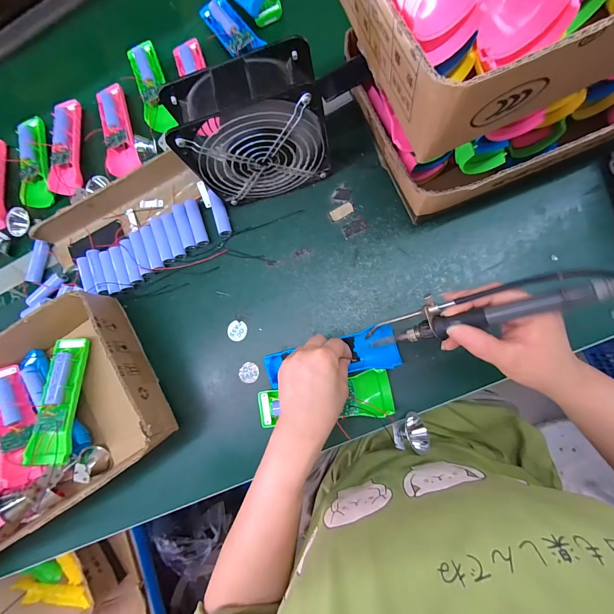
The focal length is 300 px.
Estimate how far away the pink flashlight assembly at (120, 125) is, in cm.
45.4
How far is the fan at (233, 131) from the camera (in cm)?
33.4
